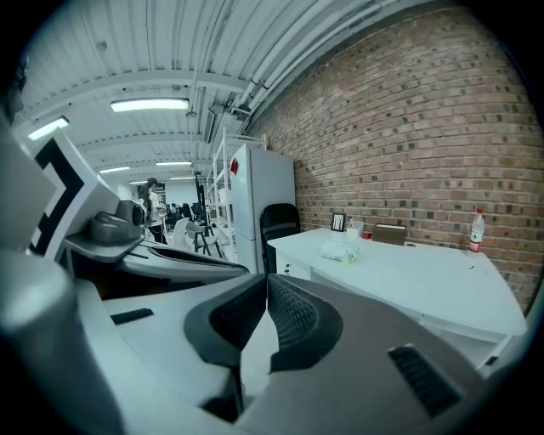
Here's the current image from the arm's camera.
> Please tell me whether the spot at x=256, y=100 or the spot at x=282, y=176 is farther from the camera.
the spot at x=256, y=100
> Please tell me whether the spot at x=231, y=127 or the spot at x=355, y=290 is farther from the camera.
the spot at x=231, y=127
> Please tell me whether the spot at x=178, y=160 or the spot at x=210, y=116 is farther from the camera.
the spot at x=178, y=160
